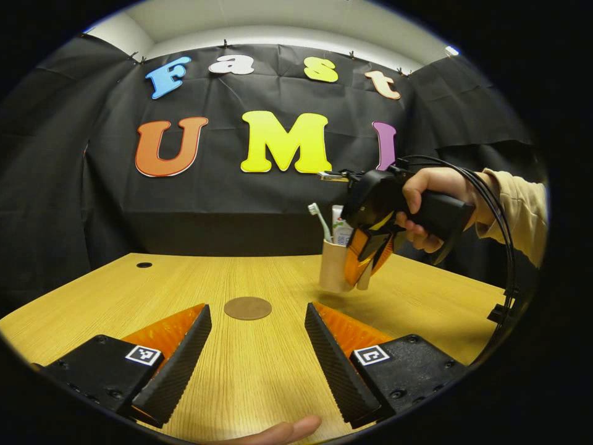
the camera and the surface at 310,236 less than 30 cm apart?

nope

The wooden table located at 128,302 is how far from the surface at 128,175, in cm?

55.5 cm

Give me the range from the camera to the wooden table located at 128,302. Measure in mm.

239 mm

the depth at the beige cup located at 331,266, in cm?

34.1 cm

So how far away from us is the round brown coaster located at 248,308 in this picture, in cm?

31.9 cm

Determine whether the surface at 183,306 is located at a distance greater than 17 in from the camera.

nope

